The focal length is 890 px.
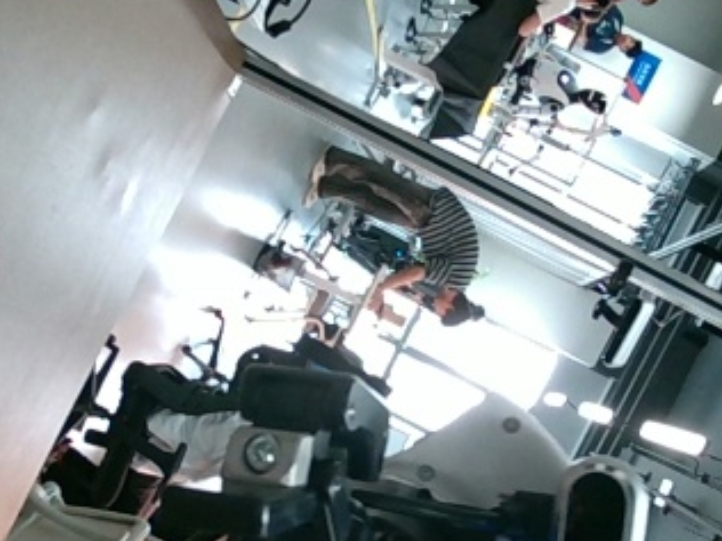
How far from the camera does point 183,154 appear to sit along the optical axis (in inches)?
55.75

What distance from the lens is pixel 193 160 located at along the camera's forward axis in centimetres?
146.5

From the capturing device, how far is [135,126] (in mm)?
1202

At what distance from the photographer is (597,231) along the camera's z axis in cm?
136.2

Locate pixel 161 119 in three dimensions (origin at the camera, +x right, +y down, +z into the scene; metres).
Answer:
(-0.278, -0.207, 1.266)

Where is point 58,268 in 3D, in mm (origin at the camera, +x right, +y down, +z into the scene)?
(-394, -1, 1159)

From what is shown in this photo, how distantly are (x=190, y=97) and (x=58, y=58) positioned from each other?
1.315 ft

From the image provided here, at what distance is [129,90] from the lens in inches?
44.51

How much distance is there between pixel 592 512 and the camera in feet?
0.76

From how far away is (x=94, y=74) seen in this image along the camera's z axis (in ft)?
3.38

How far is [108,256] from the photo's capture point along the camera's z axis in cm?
130.6

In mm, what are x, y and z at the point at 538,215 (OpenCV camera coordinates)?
(271, -81, 1374)

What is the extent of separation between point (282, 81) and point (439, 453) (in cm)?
119.5

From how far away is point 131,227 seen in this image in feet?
4.41
